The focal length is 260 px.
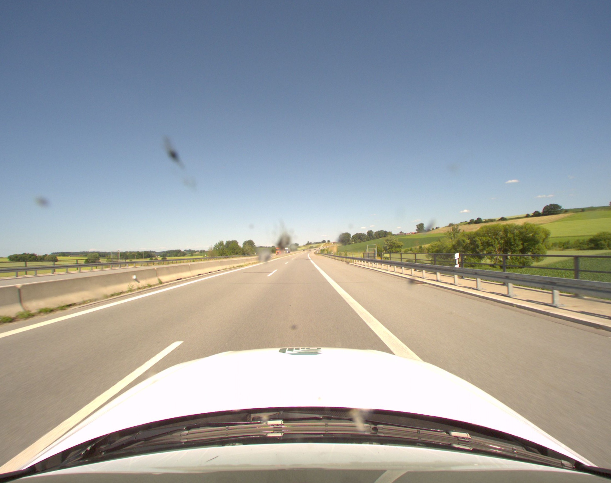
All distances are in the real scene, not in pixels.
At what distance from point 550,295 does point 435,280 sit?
176 inches

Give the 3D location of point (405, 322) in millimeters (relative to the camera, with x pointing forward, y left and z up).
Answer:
(5479, -2104, -1680)

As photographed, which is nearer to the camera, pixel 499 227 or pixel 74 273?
pixel 74 273

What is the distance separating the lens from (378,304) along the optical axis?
735cm

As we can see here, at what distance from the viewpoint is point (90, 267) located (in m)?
24.8

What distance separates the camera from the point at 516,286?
30.0ft

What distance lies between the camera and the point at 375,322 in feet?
18.0

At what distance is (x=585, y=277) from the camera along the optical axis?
693 centimetres

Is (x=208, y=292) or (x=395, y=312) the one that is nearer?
(x=395, y=312)

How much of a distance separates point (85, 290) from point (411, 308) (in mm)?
9962

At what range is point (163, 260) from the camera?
38.3 m

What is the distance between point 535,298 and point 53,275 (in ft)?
99.6

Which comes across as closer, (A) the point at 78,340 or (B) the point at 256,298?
(A) the point at 78,340

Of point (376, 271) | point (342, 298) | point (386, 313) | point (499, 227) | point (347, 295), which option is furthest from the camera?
point (499, 227)

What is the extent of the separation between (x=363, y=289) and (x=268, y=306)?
4.49 meters

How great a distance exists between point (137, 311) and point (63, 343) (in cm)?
247

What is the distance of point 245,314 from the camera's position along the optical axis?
20.8 ft

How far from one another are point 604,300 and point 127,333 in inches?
430

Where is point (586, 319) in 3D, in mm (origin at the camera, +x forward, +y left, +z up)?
(5220, -5488, -1524)

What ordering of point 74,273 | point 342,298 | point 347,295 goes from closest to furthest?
point 342,298
point 347,295
point 74,273

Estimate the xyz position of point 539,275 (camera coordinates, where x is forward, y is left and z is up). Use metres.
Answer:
(6.76, -5.92, -0.87)

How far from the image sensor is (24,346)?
162 inches

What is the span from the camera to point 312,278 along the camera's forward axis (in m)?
14.9
